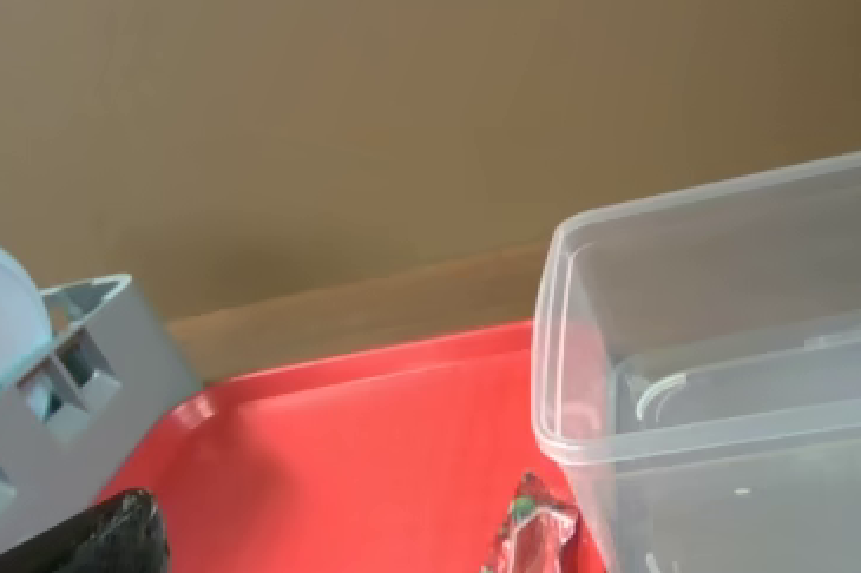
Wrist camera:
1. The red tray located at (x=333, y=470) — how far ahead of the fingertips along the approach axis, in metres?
0.264 metres.
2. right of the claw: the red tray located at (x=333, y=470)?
No.
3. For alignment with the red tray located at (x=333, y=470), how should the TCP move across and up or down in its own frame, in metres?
Left: 0.113 metres, down: 0.220 metres.
